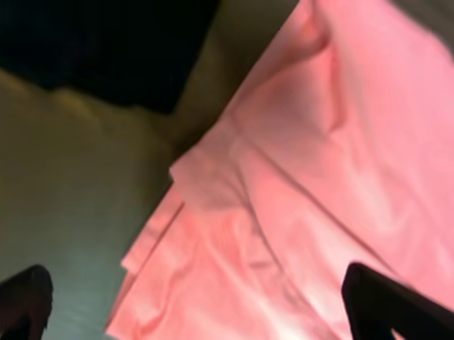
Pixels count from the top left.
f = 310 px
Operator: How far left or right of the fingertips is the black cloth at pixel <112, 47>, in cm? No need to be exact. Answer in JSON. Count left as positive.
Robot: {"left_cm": 6}
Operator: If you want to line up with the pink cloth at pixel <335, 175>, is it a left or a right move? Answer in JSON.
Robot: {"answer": "right"}
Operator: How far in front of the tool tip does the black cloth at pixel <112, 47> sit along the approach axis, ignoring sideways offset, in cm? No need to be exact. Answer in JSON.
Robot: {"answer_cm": 18}
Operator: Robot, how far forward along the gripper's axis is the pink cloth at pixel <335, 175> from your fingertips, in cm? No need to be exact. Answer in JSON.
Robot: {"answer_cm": 15}
